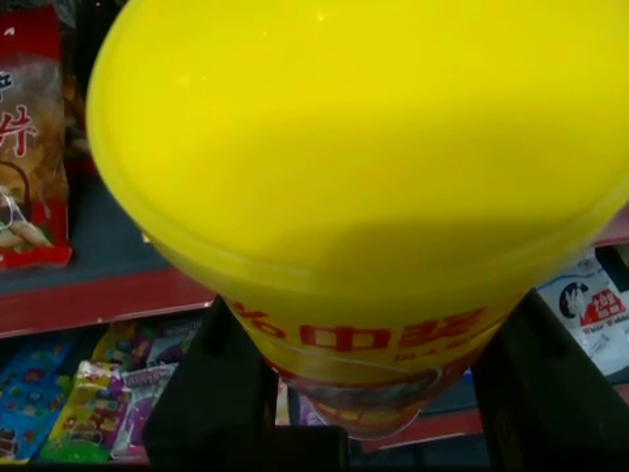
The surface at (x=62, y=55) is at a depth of 46.1 centimeters.
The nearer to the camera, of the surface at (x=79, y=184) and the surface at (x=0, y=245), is the surface at (x=0, y=245).
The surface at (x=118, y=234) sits 41.1 centimeters from the camera.
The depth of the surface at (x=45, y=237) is 39.3 centimeters.
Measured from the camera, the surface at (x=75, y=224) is 43.0 centimeters away.
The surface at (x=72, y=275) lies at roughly 38.5 centimeters from the camera.
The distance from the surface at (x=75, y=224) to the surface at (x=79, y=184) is 6.8 centimeters.
